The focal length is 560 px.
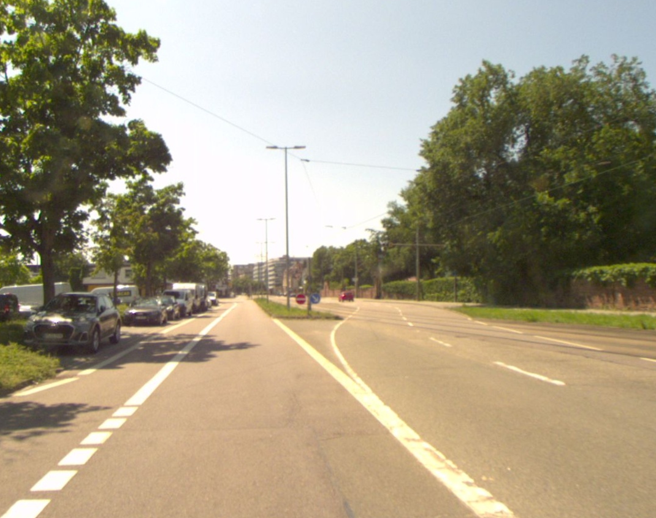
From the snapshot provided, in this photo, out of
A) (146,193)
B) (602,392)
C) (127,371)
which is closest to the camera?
(602,392)

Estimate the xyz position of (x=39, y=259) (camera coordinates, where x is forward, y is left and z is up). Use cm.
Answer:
(1900, 1064, 1)

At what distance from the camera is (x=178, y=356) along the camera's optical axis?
14246 millimetres

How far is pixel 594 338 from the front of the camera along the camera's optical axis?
18143 mm

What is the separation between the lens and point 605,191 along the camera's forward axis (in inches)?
1585

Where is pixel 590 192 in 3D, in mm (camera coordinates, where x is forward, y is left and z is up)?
(39197, -16061, 4006)

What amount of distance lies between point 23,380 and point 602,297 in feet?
108

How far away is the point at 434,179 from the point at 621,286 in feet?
51.3

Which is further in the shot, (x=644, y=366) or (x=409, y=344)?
(x=409, y=344)

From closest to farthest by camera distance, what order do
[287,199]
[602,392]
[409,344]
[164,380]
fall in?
[602,392] < [164,380] < [409,344] < [287,199]

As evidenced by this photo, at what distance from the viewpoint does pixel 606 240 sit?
38815mm

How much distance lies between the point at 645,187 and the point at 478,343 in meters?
27.7

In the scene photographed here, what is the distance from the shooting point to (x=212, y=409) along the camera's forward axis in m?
7.69

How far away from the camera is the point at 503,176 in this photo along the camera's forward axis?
45.9m

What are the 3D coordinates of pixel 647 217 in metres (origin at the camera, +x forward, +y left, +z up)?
(38.35, -18.92, 2.36)

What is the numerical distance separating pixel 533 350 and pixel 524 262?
91.9 feet

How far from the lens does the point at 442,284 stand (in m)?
59.7

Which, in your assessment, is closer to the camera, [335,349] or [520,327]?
[335,349]

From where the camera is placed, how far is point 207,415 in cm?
734

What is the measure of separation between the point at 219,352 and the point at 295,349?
2.14 m

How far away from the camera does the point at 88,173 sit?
17.3m

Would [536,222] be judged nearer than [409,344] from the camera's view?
No

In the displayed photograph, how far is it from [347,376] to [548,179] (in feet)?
128
